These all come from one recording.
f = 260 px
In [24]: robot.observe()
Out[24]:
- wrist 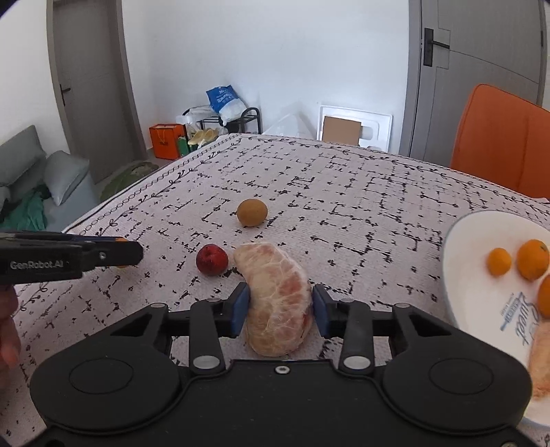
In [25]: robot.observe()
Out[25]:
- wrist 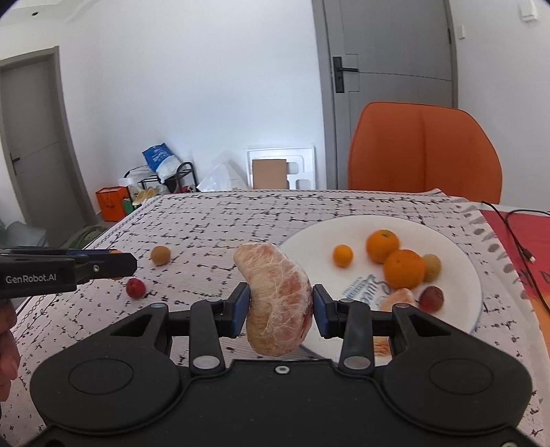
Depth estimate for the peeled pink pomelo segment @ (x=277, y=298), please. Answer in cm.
12.0 cm

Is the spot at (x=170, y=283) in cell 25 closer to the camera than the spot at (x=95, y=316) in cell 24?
Nope

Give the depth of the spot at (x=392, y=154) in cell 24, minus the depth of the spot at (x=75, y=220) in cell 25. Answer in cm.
-174.1 cm

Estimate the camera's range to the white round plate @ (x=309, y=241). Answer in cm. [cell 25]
28.5 cm

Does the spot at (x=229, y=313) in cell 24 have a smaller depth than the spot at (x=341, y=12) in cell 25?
Yep

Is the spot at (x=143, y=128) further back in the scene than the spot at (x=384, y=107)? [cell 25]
Yep

